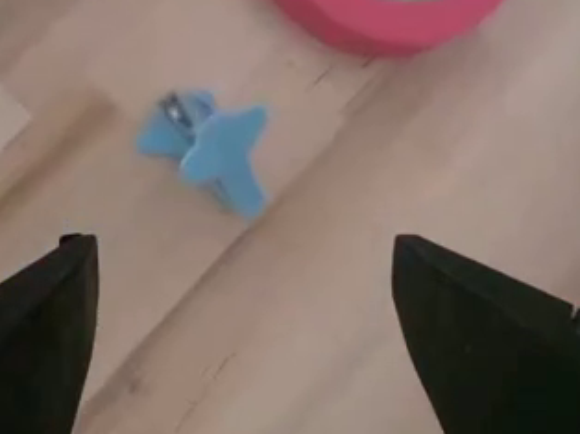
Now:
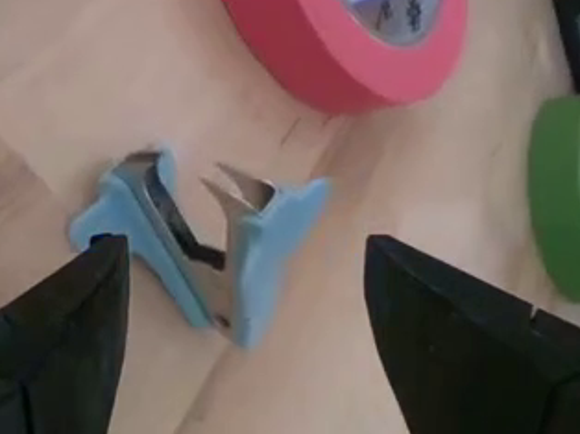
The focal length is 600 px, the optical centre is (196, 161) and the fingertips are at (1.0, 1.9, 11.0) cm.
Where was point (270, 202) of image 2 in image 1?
[205, 121]
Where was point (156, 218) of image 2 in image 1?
[182, 135]
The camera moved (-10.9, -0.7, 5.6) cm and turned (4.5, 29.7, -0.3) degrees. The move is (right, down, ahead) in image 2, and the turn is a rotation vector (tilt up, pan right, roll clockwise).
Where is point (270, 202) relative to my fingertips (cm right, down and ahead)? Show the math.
In image 1: (205, 121)
Lens distortion: small
Without the rotation = (205, 121) rotated by (-4.5, -29.7, 0.3) degrees = (-134, 166)
Disparity in x = -134 − 270 = -404 px
Pixels from centre = -134 − 196 = -330 px
Depth = (focal length × move right − pixels from centre × move ahead) / disparity = (600 × (-10.9) − (-330) × 5.6) / (-404) = (-6540 − (-1848)) / (-404) = -4692 / (-404) = 11.6 cm
Right of the camera = (x − centre x) × depth / focal length = (270 − 196) × 11.6 / 600 = 1.4 cm
Down from the camera = (y − centre y) × depth / focal length = (202 − 161) × 11.6 / 600 = 0.8 cm
From the fingertips = (right, down, depth) − fingertips = (1.4, 0.8, 11.6) − (1.0, 1.9, 11.0) = (0.4, -1.1, 0.6) cm
Would the fingertips close on that exact spot? maybe
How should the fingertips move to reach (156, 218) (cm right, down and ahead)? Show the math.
In image 1: (182, 135)
Lens distortion: small
Without the rotation = (182, 135) rotated by (-4.5, -29.7, 0.3) degrees = (-165, 182)
Disparity in x = -165 − 156 = -321 px
Pixels from centre = -165 − 196 = -361 px
Depth = (focal length × move right − pixels from centre × move ahead) / disparity = (600 × (-10.9) − (-361) × 5.6) / (-321) = (-6540 − (-2021.6)) / (-321) = -4518.4 / (-321) = 14.1 cm
Right of the camera = (x − centre x) × depth / focal length = (156 − 196) × 14.1 / 600 = -0.9 cm
Down from the camera = (y − centre y) × depth / focal length = (218 − 161) × 14.1 / 600 = 1.3 cm
From the fingertips = (right, down, depth) − fingertips = (-0.9, 1.3, 14.1) − (1.0, 1.9, 11.0) = (-1.9, -0.6, 3.1) cm
Would the fingertips close on that exact spot? no
